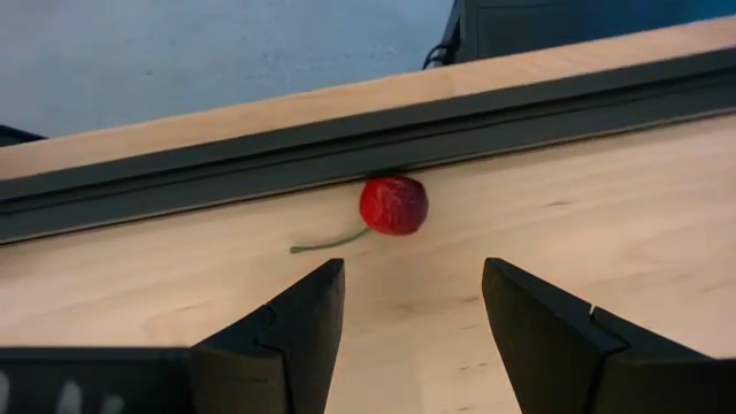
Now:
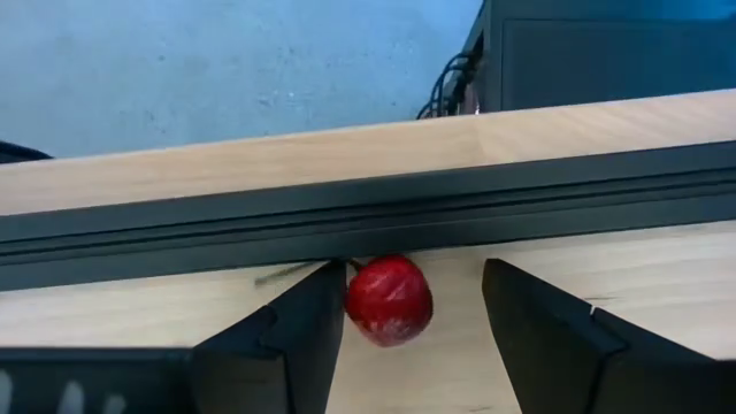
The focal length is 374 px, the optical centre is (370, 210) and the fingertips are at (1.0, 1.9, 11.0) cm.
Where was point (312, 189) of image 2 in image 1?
[316, 126]
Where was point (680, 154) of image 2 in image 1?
[610, 77]
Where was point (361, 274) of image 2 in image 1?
[367, 190]
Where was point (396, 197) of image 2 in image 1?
[389, 126]
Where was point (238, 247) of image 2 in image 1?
[252, 179]
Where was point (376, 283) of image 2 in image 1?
[380, 193]
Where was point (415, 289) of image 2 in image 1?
[416, 195]
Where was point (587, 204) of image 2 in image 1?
[544, 121]
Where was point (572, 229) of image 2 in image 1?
[535, 143]
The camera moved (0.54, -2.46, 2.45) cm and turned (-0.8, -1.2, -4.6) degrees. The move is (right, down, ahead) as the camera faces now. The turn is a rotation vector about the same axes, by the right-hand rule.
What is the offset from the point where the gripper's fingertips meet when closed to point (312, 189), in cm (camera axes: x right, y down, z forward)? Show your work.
In image 1: (316, 126)
Lens distortion: small
With the camera's turn undone = (316, 126) rotated by (0.8, 1.2, 4.6) degrees = (331, 117)
Disparity in y = 117 − 189 = -72 px
Pixels from centre = 117 − 210 = -93 px
Depth = (focal length × move down − pixels from centre × move ahead) / disparity = (374 × (-2.46) − (-93) × 2.45) / (-72) = (-920.04 − (-227.85)) / (-72) = -692.19 / (-72) = 9.6 cm
Right of the camera = (x − centre x) × depth / focal length = (312 − 370) × 9.6 / 374 = -1.5 cm
Down from the camera = (y − centre y) × depth / focal length = (189 − 210) × 9.6 / 374 = -0.5 cm
Offset = (right, down, depth) − fingertips = (-1.5, -0.5, 9.6) − (1.0, 1.9, 11.0) = (-2.5, -2.4, -1.4) cm
Between the fingers? no
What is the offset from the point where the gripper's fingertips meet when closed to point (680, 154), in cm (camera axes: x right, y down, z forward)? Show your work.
In image 1: (610, 77)
Lens distortion: small
With the camera's turn undone = (610, 77) rotated by (0.8, 1.2, 4.6) degrees = (633, 90)
Disparity in y = 90 − 154 = -64 px
Pixels from centre = 90 − 210 = -120 px
Depth = (focal length × move down − pixels from centre × move ahead) / disparity = (374 × (-2.46) − (-120) × 2.45) / (-64) = (-920.04 − (-294)) / (-64) = -626.04 / (-64) = 9.8 cm
Right of the camera = (x − centre x) × depth / focal length = (680 − 370) × 9.8 / 374 = 8.1 cm
Down from the camera = (y − centre y) × depth / focal length = (154 − 210) × 9.8 / 374 = -1.5 cm
Offset = (right, down, depth) − fingertips = (8.1, -1.5, 9.8) − (1.0, 1.9, 11.0) = (7.1, -3.4, -1.2) cm
Between the fingers? no
